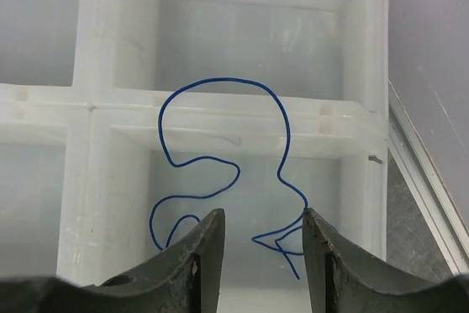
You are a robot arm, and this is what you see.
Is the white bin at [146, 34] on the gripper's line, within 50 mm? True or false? False
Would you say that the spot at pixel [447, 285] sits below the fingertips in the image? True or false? True
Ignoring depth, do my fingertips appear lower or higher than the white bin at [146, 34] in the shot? Lower
